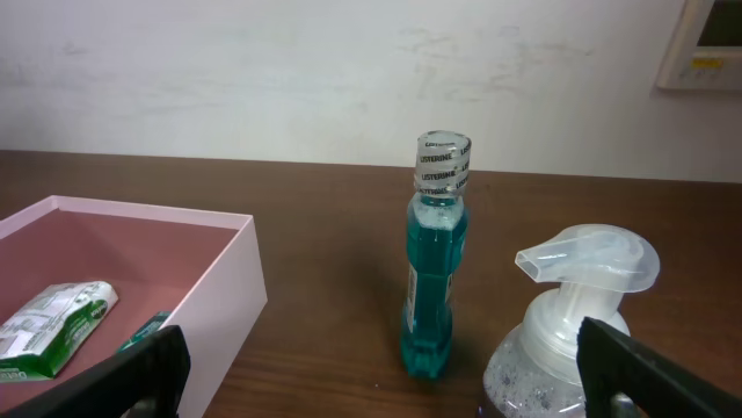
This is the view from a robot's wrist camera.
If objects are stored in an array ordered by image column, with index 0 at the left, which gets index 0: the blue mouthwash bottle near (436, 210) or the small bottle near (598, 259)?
the blue mouthwash bottle
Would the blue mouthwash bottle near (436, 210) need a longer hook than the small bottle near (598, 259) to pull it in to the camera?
yes
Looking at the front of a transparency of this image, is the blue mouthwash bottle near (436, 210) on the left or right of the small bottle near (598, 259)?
left
